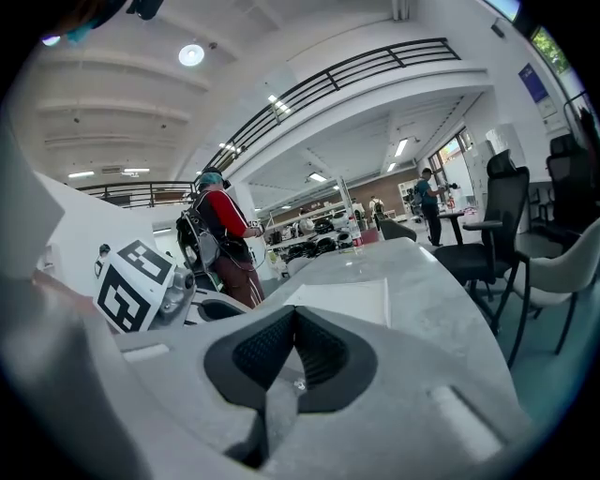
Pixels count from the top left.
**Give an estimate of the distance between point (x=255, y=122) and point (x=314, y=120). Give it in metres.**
~1.67 meters

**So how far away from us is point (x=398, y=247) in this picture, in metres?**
~0.67 meters

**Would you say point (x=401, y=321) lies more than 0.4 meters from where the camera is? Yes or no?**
no

